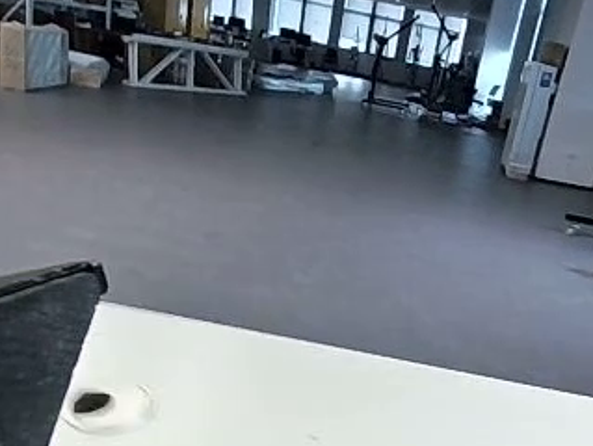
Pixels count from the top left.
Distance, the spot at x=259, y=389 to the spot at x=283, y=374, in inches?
1.2 inches.
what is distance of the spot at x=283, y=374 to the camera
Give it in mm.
468 millimeters.
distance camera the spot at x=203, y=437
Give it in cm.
38.5 centimeters.
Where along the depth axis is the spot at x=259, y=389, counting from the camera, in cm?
44.4 centimeters.
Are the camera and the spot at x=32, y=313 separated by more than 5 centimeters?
Yes.
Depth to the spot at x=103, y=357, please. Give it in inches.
18.2 inches.
